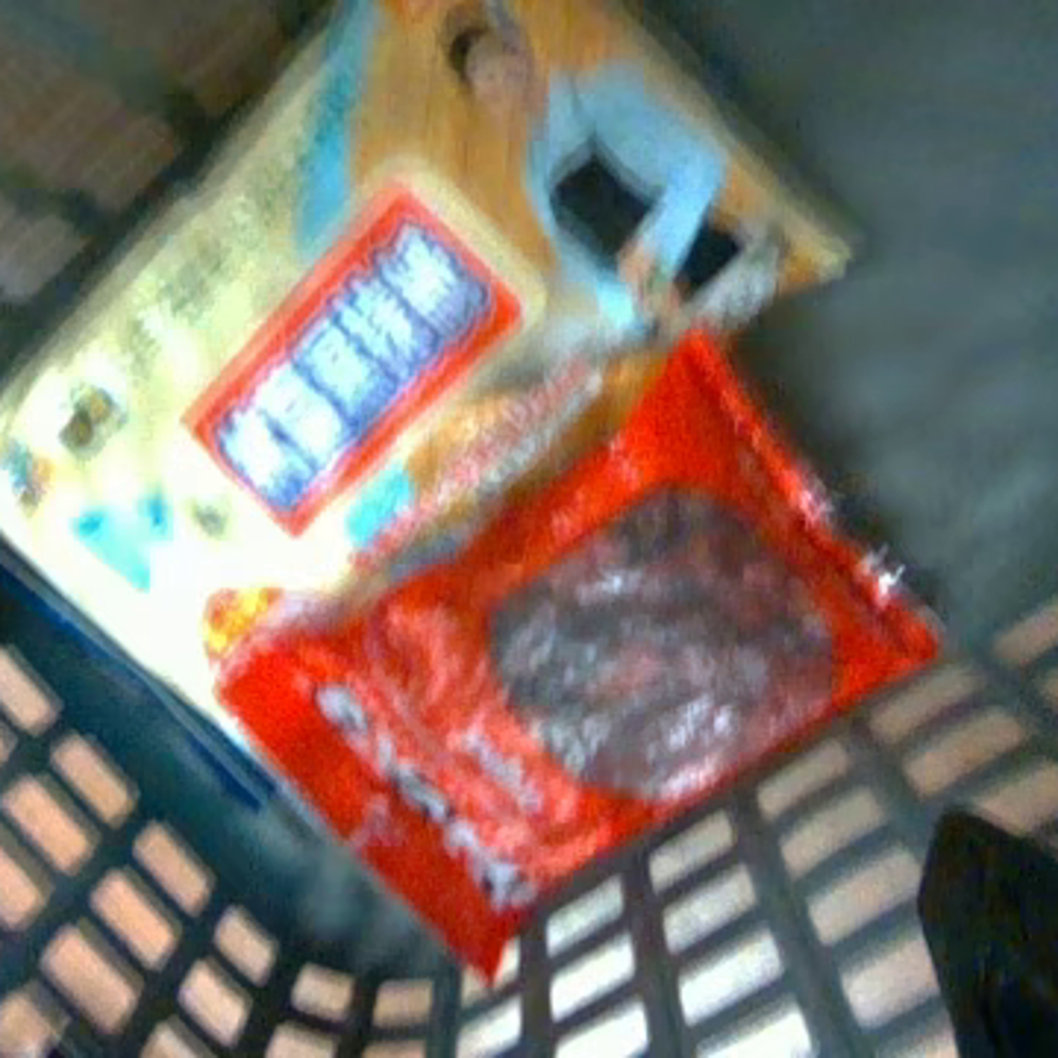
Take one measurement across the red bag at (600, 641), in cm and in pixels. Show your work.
Real span ≈ 16.4 cm
Opposite edges: (335, 831), (816, 488)
Span in the image = √((816 − 335)² + (831 − 488)²) = 591 px
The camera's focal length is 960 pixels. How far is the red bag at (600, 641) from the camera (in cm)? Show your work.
Distance from the camera = focal length × real span / span in the image = 960 × 16.4 / 591 = 26.6 cm
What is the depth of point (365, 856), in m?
0.27
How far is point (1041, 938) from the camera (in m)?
0.08
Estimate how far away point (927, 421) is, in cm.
25.3
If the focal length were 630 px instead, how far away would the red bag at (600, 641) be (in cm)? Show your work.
Distance from the camera = focal length × real span / span in the image = 630 × 16.4 / 591 = 17.5 cm
